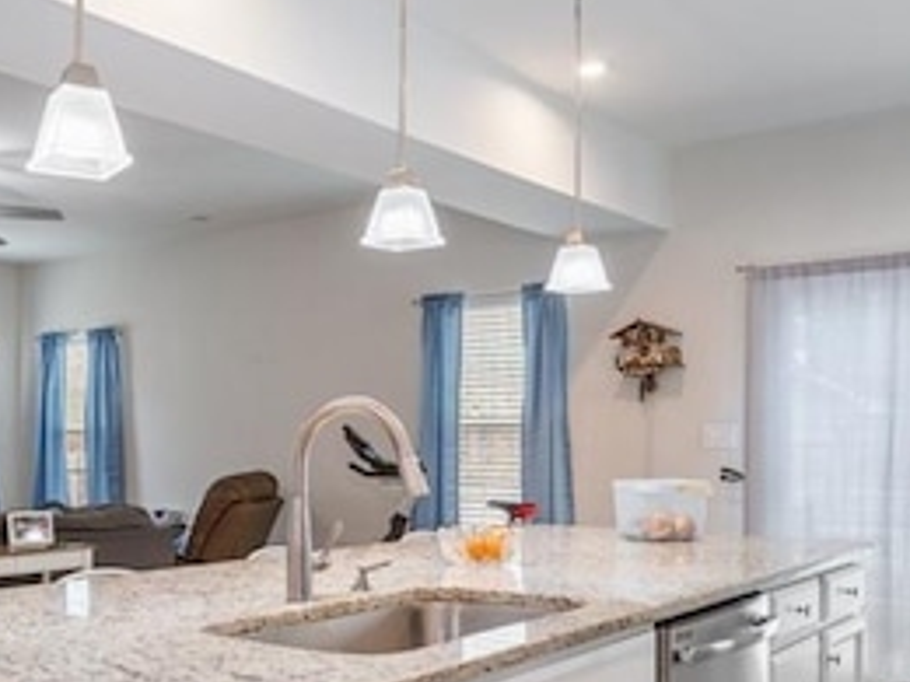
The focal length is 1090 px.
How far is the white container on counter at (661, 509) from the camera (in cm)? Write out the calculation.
Edges: (613, 509), (709, 509)
Physical size ~ 30.9 cm
Size in the image = 709 - 613 = 96 px
Distance from the camera = focal length * physical size / size in the image = 1090 * 30.9 / 96 = 350.8 cm
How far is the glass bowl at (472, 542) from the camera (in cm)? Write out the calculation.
Edges: (438, 548), (520, 542)
Physical size ~ 22.1 cm
Size in the image = sqrt((520 - 438)**2 + (548 - 542)**2) = 82 px
Distance from the camera = focal length * physical size / size in the image = 1090 * 22.1 / 82 = 293.8 cm
